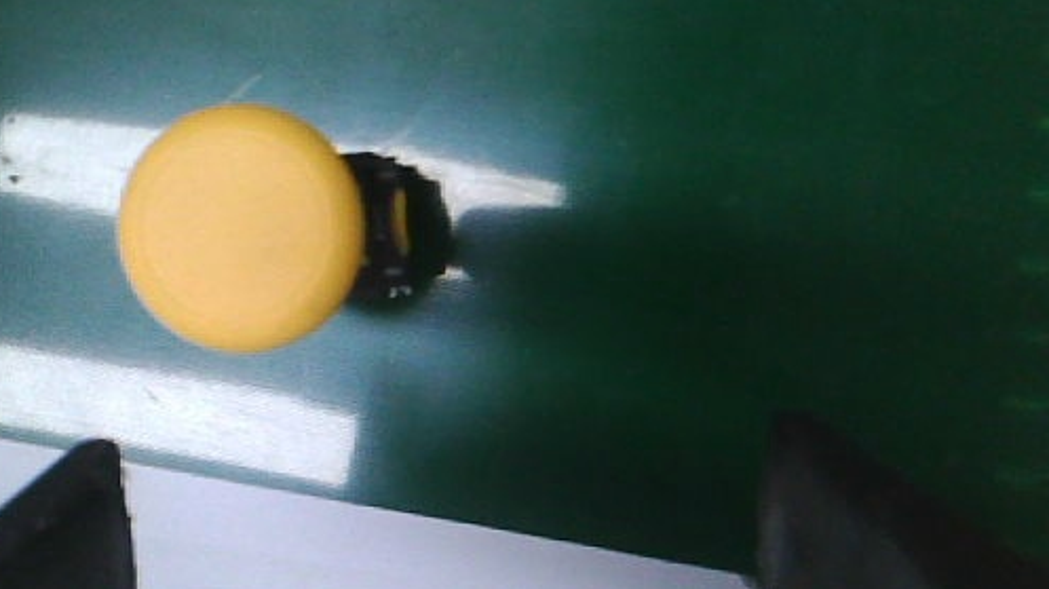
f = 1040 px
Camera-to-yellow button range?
Depth: 135 mm.
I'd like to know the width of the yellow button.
About 33 mm across.
